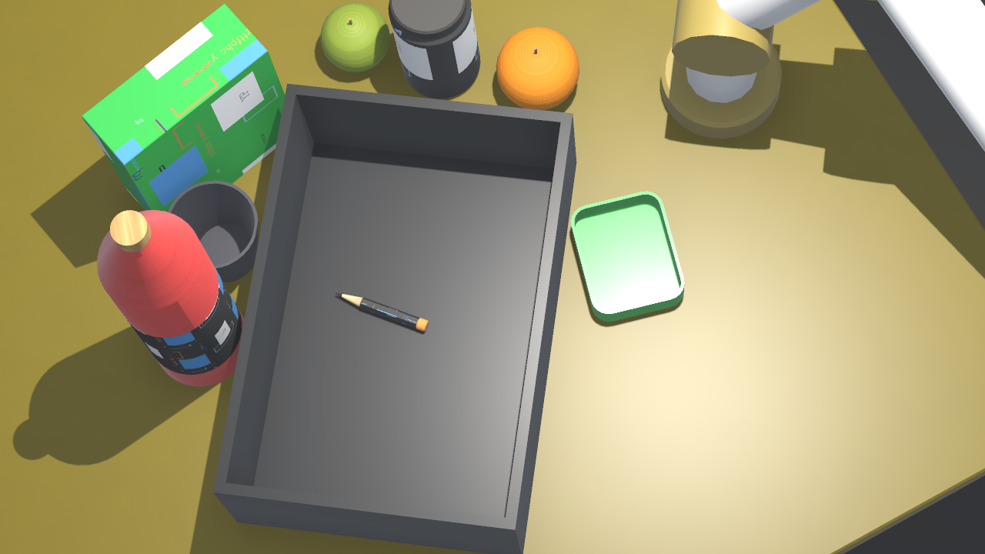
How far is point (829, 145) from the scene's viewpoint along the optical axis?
2.087m

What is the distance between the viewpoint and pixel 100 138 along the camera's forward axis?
6.353 ft

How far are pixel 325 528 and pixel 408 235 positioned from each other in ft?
0.952

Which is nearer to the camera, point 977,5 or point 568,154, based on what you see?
point 977,5

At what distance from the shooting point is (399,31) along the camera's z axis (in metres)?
2.010

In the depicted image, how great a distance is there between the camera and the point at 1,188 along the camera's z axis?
83.75 inches

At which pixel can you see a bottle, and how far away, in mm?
(171, 295), 1827 mm

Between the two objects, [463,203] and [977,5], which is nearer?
[977,5]

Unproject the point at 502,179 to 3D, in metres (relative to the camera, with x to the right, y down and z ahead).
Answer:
(0.010, -0.092, 2.094)

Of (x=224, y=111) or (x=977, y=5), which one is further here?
(x=224, y=111)

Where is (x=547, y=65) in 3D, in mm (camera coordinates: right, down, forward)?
(51, -195, 2055)

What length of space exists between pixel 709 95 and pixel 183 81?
1.589 feet

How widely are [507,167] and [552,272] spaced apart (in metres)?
0.172

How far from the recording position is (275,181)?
6.502 ft

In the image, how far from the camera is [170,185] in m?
2.023

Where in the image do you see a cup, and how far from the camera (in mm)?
[222, 225], 2097 mm

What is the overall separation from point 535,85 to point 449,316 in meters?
0.229

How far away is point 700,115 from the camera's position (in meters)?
2.067

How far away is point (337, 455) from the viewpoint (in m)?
2.020
